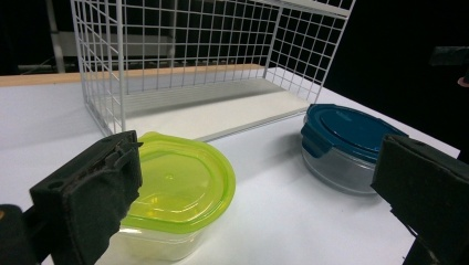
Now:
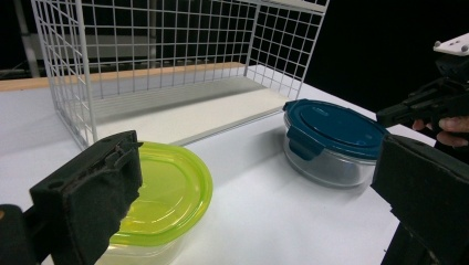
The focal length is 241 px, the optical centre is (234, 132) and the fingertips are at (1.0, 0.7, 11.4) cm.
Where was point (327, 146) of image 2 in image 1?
[346, 150]
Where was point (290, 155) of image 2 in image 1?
[307, 157]
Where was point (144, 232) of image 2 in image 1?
[170, 220]
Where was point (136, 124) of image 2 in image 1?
[160, 119]
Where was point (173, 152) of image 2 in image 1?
[197, 148]
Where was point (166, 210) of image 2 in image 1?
[191, 202]
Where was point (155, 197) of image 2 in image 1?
[179, 189]
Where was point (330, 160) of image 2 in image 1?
[349, 165]
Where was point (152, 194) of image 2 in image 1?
[176, 186]
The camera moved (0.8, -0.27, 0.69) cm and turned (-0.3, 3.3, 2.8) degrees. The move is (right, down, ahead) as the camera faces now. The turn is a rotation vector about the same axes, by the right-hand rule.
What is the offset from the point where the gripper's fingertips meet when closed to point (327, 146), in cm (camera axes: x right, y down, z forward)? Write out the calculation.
Same point in image 1: (346, 150)
Lens distortion: small
With the camera's turn undone = (346, 150) rotated by (0.3, -3.3, -2.8) degrees = (330, 143)
Parallax in x = 330 - 327 = 3 px, too small to triangulate
Depth: about 26.9 cm
Right of the camera = (x - centre x) * depth / focal length = (327 - 234) * 26.9 / 241 = 10.4 cm
Down from the camera = (y - centre y) * depth / focal length = (146 - 132) * 26.9 / 241 = 1.6 cm
From the fingertips = (right, down, depth) - fingertips = (10.4, 1.6, 26.9) - (1.0, 0.7, 11.4) = (9.4, 0.9, 15.5) cm
Is that point where the fingertips would close? no
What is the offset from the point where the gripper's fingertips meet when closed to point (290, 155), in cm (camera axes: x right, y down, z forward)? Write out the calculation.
Same point in image 1: (307, 157)
Lens distortion: small
With the camera's turn undone = (307, 157) rotated by (0.3, -3.3, -2.8) degrees = (293, 152)
Parallax in x = 293 - 290 = 3 px, too small to triangulate
Depth: about 33.3 cm
Right of the camera = (x - centre x) * depth / focal length = (290 - 234) * 33.3 / 241 = 7.7 cm
Down from the camera = (y - centre y) * depth / focal length = (155 - 132) * 33.3 / 241 = 3.2 cm
From the fingertips = (right, down, depth) - fingertips = (7.7, 3.2, 33.3) - (1.0, 0.7, 11.4) = (6.7, 2.5, 21.9) cm
Is that point where the fingertips would close? no
